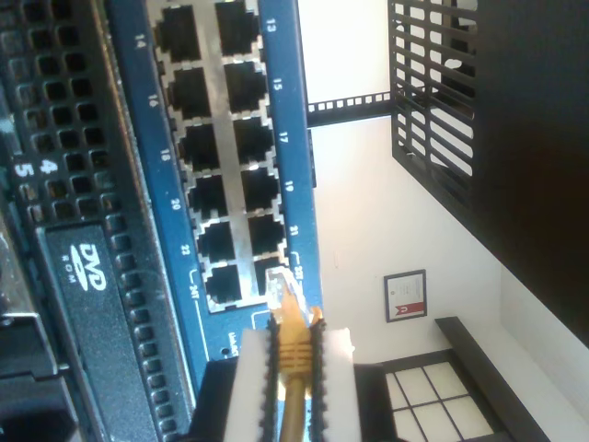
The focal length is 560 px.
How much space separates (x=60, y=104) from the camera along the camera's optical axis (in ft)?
0.411

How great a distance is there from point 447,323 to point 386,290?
699 mm

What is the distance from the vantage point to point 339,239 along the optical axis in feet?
12.674

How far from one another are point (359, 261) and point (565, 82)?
3753mm

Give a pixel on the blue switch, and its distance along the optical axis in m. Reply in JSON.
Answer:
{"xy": [229, 157], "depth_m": 0.148}

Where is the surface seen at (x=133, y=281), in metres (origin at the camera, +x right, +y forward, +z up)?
(-0.043, 0.146, -0.016)

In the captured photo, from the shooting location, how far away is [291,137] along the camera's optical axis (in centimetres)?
14.9

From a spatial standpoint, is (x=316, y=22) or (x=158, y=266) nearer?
(x=158, y=266)

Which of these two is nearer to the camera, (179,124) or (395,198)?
(179,124)

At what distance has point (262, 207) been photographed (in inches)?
6.14

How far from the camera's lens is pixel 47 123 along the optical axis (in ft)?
0.414

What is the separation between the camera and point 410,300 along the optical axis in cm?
443.9

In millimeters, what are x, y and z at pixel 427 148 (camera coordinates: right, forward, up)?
(112, 498, 62)

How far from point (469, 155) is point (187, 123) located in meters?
0.319

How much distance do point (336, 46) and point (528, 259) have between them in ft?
8.845

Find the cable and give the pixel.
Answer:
(292,354)

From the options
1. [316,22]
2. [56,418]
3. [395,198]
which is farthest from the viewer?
[395,198]

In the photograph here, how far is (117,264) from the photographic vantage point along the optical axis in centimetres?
14.3

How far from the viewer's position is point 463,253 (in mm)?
4103
